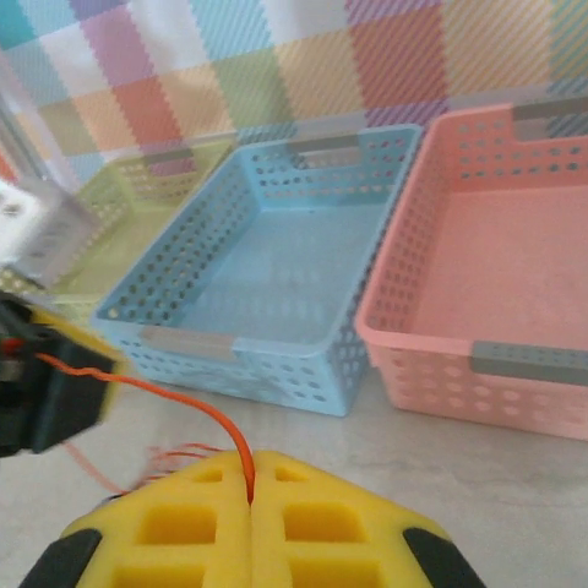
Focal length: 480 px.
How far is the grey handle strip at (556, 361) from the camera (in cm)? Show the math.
Actual size: about 1.6 cm
Opposite edges: (554, 381), (558, 348)
Size in the image = sqrt((558 - 554)^2 + (381 - 348)^2) = 33 px
Distance from the camera = focal length * actual size / size in the image = 480 * 1.6 / 33 = 23.3 cm
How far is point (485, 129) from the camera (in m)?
0.432
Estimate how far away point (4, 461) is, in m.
0.417
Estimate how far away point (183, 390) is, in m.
0.409
